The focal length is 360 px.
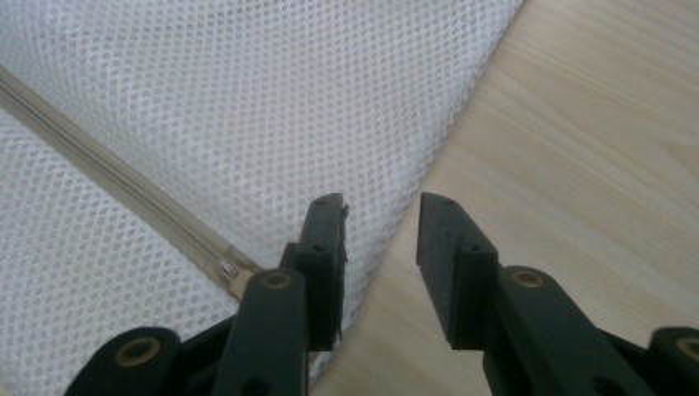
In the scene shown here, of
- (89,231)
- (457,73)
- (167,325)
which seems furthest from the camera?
(457,73)

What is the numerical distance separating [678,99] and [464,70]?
97 millimetres

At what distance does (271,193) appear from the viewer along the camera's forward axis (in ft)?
0.469

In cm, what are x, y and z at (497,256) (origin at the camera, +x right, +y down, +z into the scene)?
(3.0, 1.2, 7.2)

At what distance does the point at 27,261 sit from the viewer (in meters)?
0.141

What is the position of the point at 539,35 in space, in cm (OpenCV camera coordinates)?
(9.3, -7.9, 17.4)

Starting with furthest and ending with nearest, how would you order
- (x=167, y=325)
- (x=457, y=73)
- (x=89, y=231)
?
(x=457, y=73)
(x=89, y=231)
(x=167, y=325)

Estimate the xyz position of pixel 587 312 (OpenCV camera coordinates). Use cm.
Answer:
(9.3, 4.5, 13.8)

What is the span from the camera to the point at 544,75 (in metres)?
0.168

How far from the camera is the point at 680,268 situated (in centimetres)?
14.1

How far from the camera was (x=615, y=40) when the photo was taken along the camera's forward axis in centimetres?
17.1

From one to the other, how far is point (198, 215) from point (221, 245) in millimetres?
17

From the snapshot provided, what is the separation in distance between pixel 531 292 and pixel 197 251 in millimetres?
118

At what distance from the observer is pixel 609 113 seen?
161 millimetres

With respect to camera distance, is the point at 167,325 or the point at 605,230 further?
the point at 605,230

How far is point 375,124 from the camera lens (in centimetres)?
16.1

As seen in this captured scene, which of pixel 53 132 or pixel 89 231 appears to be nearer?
pixel 89 231

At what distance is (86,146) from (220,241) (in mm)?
84

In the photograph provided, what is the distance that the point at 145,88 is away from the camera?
0.538 ft

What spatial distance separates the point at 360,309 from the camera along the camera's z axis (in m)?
0.143

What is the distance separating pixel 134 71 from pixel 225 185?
7.8cm

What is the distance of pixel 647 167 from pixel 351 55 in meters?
0.140

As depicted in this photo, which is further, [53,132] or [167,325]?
[53,132]
